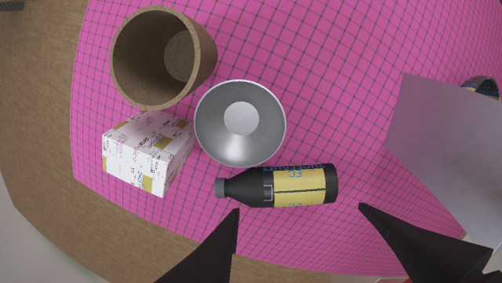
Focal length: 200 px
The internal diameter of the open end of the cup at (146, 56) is 0.08 meters.
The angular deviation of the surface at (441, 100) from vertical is 0 deg.
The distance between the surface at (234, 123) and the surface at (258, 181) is 0.08 meters.
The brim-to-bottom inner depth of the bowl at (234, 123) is 0.03 meters.
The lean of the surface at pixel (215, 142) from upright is 44 deg.
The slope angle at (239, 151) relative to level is 43 deg.
